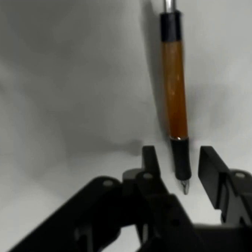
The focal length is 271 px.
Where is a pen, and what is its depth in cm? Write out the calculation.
Pixel: (174, 89)
Edges: (164, 97), (185, 96)
Span in the image = √((185 − 164)² + (97 − 96)²) = 21 px
Physical span ≈ 1.2 cm
Distance from the camera = focal length × physical span ÷ span in the image = 271 × 1.2 ÷ 21 = 15.5 cm
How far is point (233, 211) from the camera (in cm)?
11.2
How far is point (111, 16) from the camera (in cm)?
15.3
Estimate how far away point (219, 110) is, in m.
0.188
